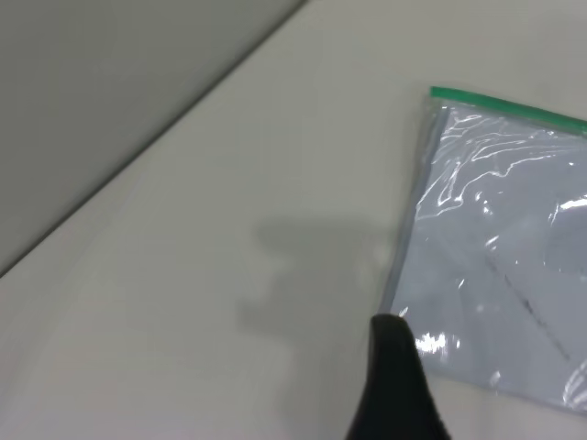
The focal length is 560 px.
From the viewpoint of this photo, the zipper at <504, 104> is 48 centimetres away.
In this image, the depth of the spot at <351, 338> is roughly 48 centimetres.
A straight line from the spot at <393, 261> to the zipper at <504, 104> would be 16 centimetres long.
A straight line from the spot at <294, 357> to the spot at <351, 338> would be 5 centimetres long.
The direct distance between the spot at <335, 258> and the spot at <462, 301> works out to 11 centimetres.
From the look of it, the spot at <335, 258> is 49 centimetres from the camera.
